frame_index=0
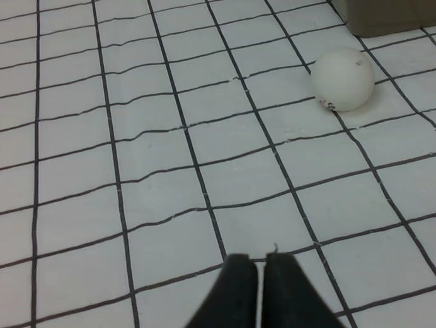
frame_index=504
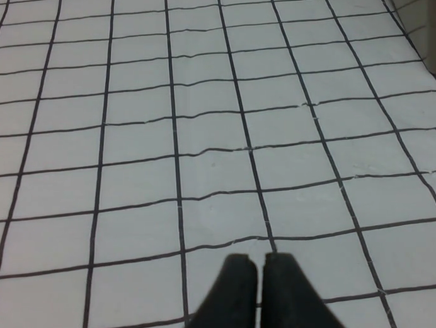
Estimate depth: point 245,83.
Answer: It's about 0.425m away.
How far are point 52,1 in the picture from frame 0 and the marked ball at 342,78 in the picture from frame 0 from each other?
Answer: About 0.304m.
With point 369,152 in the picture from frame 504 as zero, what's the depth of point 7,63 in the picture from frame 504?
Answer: Depth difference is 0.104m.
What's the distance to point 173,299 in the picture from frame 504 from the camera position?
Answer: The depth is 0.286m.
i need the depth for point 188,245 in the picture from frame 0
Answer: Maybe 0.305m.
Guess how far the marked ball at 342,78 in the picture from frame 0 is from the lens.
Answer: Roughly 0.351m.
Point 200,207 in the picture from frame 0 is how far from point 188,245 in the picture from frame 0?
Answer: 0.027m or so.
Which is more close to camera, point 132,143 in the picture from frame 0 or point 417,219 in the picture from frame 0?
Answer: Point 417,219 in the picture from frame 0 is in front.
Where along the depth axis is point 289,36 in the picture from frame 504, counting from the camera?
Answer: Estimated at 0.472m.
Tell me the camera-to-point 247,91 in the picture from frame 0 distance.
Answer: It's 0.399m away.
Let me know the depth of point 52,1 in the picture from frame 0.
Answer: 0.527m from the camera.
